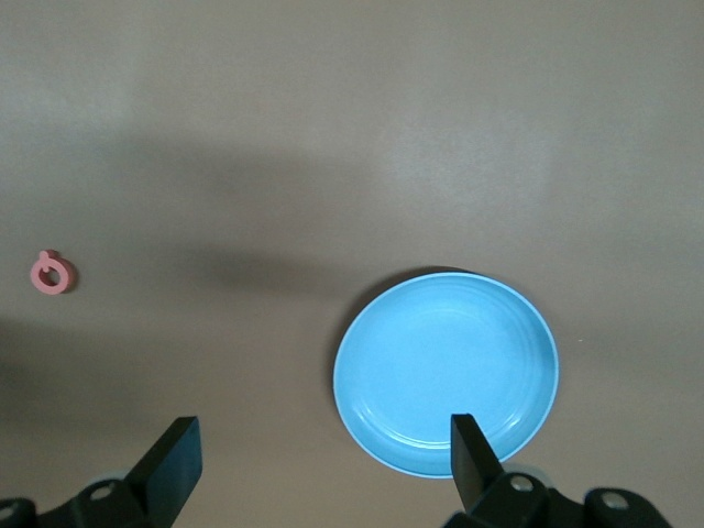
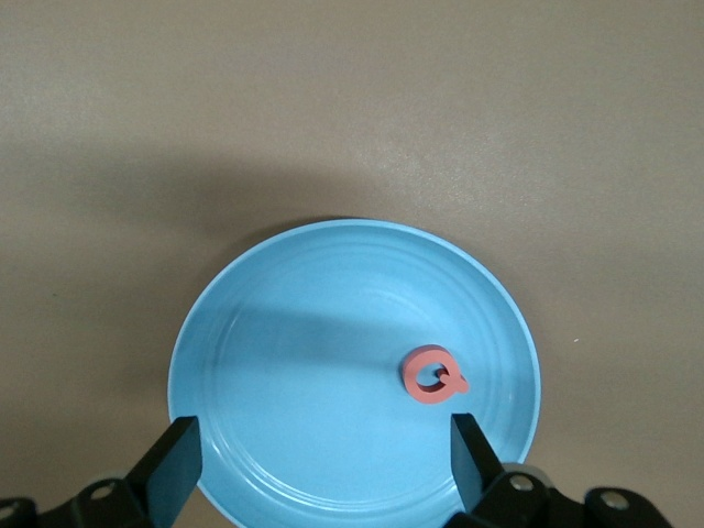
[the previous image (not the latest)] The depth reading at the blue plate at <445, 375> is 0.394 m.
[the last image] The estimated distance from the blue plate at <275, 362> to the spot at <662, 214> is 0.233 m.
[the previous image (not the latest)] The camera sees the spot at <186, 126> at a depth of 0.350 m.
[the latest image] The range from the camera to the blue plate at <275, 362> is 0.241 m.
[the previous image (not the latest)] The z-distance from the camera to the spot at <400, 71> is 0.343 m.
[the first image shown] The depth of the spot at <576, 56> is 0.341 m.
